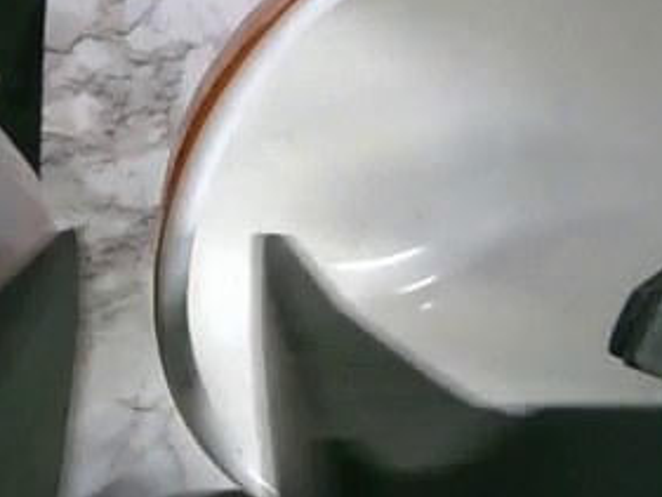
**Question:** Which sits further from the lens, the point at 81,403 or the point at 583,1?
(1) the point at 583,1
(2) the point at 81,403
**Answer:** 2

**Question:** What is the distance between the camera and the point at 173,333?
(1) 2.5 inches
(2) 1.2 inches
(3) 5.3 inches
(4) 0.6 inches
**Answer:** 3

**Question:** Identify whichever of the point at 199,361 and the point at 349,189 lies farther from the camera.
(1) the point at 349,189
(2) the point at 199,361
**Answer:** 1

**Question:** I'd like to know how much farther the point at 507,399 is than the point at 232,187 from where the camera is.
(1) 0.6 inches
(2) 4.0 inches
(3) 1.2 inches
(4) 2.2 inches
**Answer:** 3

**Question:** Estimate the distance that separates the point at 507,399 and the point at 232,187.
(1) 1.6 inches
(2) 5.4 inches
(3) 2.9 inches
(4) 0.9 inches
**Answer:** 3

